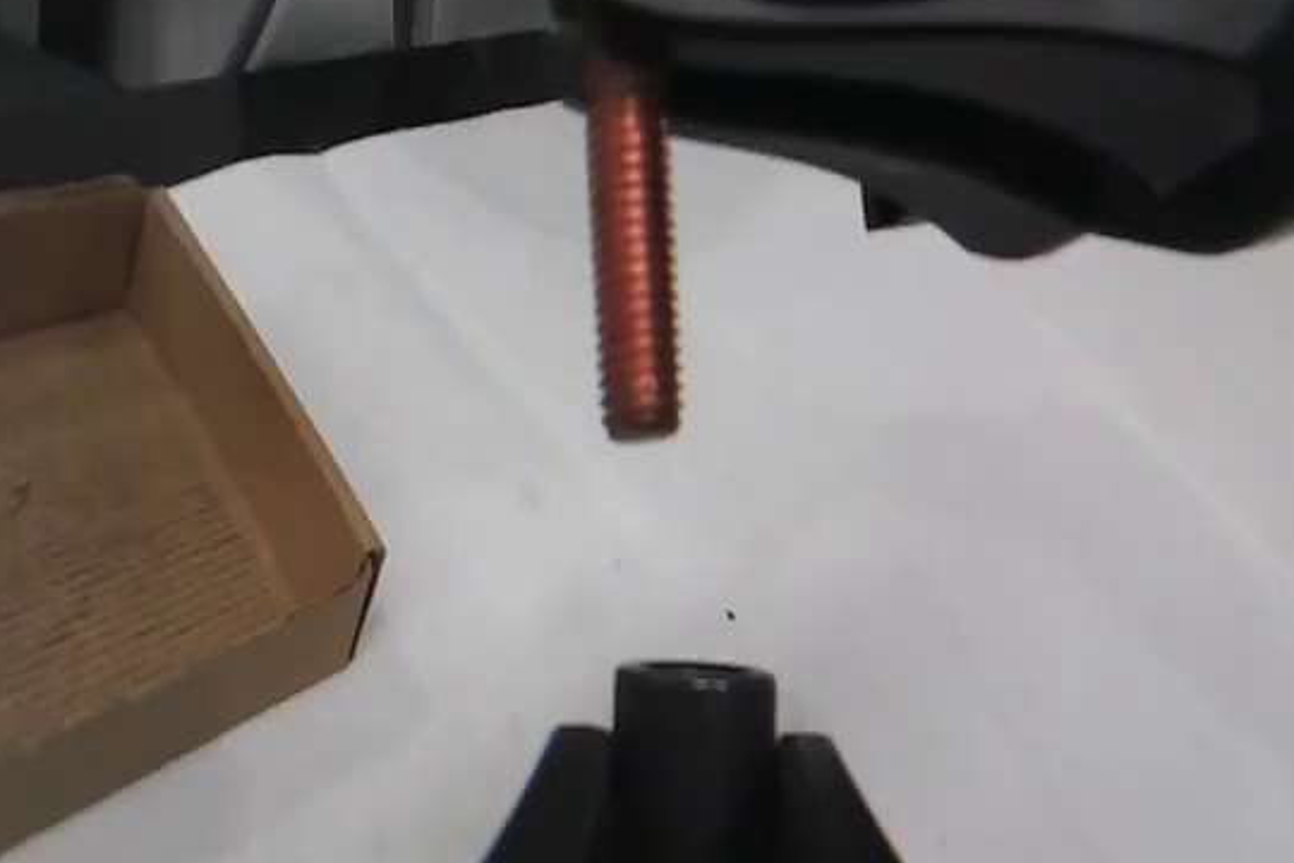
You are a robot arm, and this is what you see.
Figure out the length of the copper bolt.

3.5 centimeters.

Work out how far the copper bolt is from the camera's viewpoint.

10.8 centimeters.

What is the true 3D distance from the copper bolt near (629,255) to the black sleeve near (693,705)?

4.3 centimeters.

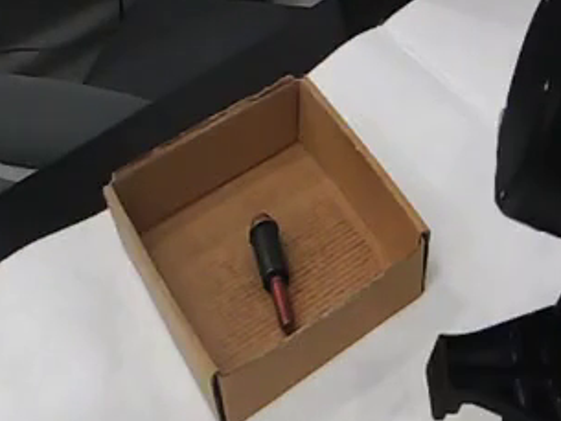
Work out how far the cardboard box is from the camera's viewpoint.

45.5 centimeters.

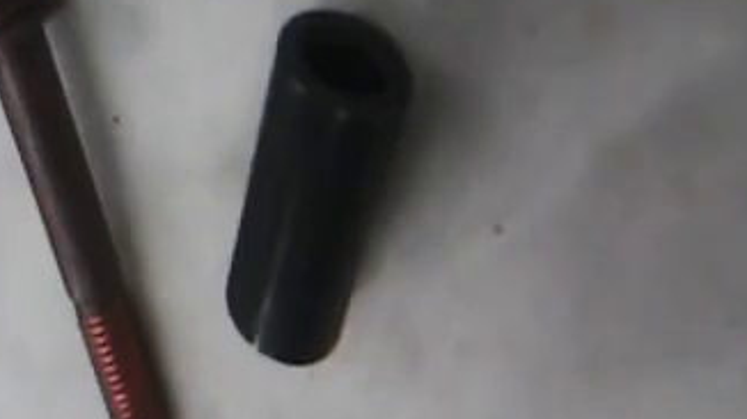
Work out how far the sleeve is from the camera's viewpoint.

12.3 centimeters.

